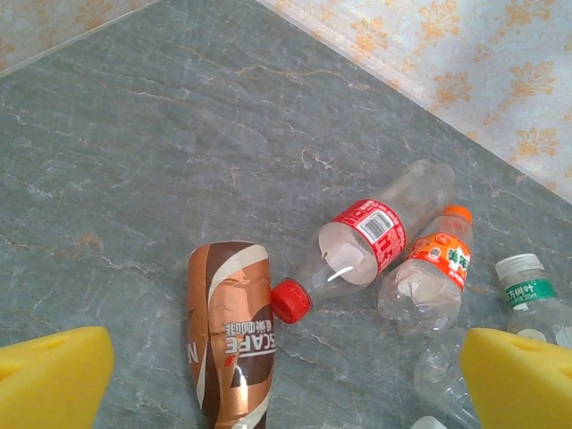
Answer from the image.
Q: Tell me how wide the red-labelled bottle @ [366, 237] is. Say it as you would aloud.
A: two inches
Q: Compute the norm of the vector from the red-labelled bottle @ [366, 237] to the orange-label bottle @ [441, 249]. Say it as you would aloud.
A: three inches
Q: closer one? the red-labelled bottle @ [366, 237] / the loose-looking white cap @ [527, 261]
A: the red-labelled bottle
Q: What is the distance between the camera and the orange-label bottle @ [441, 249]? Say it as you would aloud.
A: twelve inches
